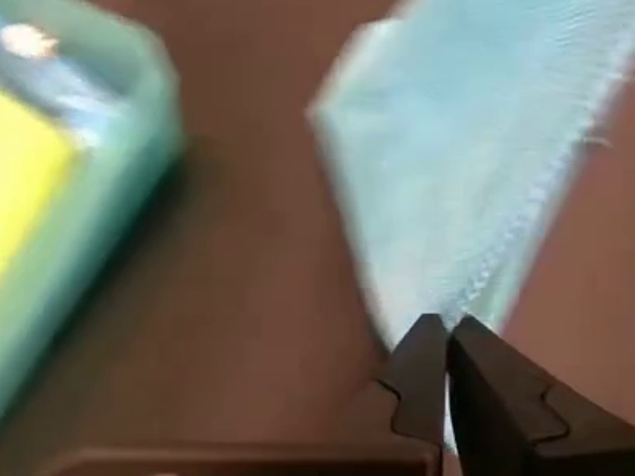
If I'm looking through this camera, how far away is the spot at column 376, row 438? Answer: 5.7 cm
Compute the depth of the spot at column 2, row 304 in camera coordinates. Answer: 23.8 cm
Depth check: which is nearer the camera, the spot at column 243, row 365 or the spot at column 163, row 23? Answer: the spot at column 243, row 365
